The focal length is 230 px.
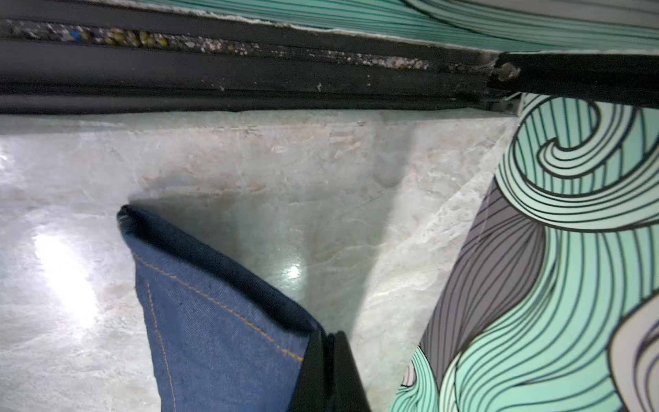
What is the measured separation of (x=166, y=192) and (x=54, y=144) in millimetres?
51

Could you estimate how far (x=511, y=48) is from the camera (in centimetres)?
20.3

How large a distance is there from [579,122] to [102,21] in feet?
1.23

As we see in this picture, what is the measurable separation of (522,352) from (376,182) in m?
0.29

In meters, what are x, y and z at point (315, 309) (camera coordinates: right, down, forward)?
(-0.010, 0.103, 0.260)

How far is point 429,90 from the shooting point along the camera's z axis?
230 millimetres

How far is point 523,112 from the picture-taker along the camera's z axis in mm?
251

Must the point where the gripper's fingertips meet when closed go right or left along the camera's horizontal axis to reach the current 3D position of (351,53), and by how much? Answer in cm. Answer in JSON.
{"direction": "right", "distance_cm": 2.3}

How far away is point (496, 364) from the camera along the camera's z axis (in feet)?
1.06

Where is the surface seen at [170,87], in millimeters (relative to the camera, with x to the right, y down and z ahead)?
(-104, -79, 156)

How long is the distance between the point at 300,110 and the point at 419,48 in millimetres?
134

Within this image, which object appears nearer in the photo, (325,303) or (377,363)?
(325,303)

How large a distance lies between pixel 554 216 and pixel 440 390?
0.37m

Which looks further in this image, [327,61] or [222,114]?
[327,61]

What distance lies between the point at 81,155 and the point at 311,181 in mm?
131

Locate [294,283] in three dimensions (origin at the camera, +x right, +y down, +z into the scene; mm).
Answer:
(-29, 66, 227)

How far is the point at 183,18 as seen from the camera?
0.14m

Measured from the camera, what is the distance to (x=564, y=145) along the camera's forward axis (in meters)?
0.23

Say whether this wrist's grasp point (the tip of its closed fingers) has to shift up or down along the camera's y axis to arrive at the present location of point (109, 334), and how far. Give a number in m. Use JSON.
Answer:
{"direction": "down", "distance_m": 0.038}

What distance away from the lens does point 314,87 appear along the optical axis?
0.620ft

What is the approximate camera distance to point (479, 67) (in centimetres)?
23.9

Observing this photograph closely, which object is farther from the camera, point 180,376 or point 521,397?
point 521,397

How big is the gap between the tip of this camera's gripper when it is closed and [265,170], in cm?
11.0

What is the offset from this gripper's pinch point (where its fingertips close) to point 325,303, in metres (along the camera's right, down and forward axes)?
(0.002, 0.046, 0.168)

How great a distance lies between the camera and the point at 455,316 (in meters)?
0.38

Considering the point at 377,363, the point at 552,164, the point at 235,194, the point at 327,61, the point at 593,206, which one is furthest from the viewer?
the point at 377,363

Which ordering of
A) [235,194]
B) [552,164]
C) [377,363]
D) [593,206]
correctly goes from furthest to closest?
[377,363] > [552,164] > [593,206] > [235,194]
